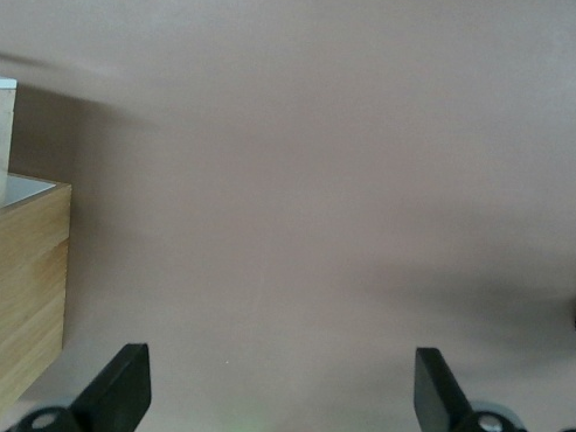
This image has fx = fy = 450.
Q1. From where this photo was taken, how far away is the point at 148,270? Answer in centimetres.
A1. The camera is 63.1 cm from the point at 148,270.

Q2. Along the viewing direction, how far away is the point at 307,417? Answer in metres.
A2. The point at 307,417 sits about 0.688 m away.

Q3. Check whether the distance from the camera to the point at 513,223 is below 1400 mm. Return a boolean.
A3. True

